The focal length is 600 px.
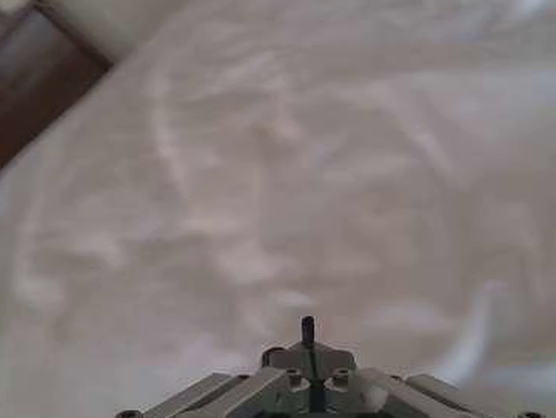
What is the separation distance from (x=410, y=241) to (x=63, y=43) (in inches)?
107.31

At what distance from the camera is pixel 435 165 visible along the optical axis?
1.143 feet

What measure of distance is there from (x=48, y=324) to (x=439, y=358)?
1.438ft

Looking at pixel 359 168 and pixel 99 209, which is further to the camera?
pixel 99 209

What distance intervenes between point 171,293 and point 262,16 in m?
0.433

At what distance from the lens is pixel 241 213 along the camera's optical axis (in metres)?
0.463

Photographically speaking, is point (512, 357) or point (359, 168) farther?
point (359, 168)

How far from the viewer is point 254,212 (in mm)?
450

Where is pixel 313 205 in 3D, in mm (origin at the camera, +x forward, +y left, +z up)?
(403, -24, 2)

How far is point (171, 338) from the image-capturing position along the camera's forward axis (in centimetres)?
42.5

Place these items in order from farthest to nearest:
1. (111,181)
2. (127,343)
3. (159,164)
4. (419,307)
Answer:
(111,181) → (159,164) → (127,343) → (419,307)

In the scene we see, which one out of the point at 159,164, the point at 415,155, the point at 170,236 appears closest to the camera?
the point at 415,155

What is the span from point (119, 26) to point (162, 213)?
2.886 meters

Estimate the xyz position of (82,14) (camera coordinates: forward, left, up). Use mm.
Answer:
(3125, 1007, 1000)

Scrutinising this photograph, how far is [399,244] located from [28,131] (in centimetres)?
279.6

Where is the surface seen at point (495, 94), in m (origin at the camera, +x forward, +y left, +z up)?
(0.352, -0.126, 0.066)

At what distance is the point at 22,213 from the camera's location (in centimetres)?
98.7

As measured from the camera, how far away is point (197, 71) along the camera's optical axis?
0.752 meters

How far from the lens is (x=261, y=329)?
36.8 cm

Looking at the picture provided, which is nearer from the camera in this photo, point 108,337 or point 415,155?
point 415,155

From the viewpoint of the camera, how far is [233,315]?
0.396 m

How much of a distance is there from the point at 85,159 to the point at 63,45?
2.039 metres

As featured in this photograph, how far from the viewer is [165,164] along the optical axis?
25.37 inches
